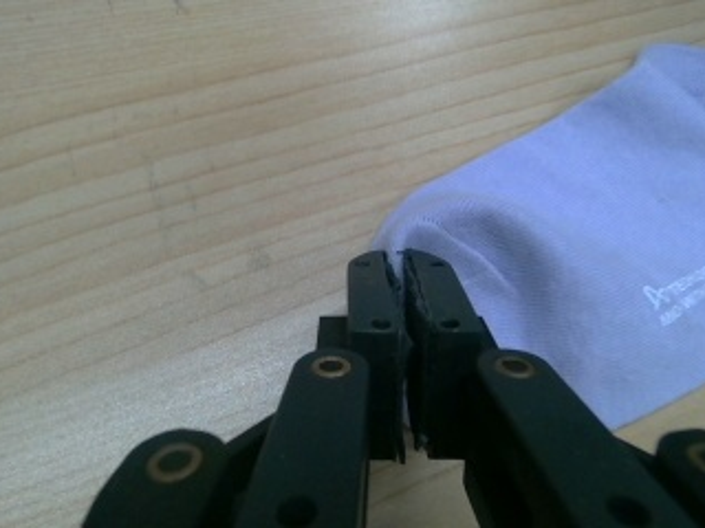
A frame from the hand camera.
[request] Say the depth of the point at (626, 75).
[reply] 6.1 inches
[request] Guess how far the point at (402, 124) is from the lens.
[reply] 5.7 inches
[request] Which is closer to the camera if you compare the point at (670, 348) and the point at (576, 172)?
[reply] The point at (670, 348)
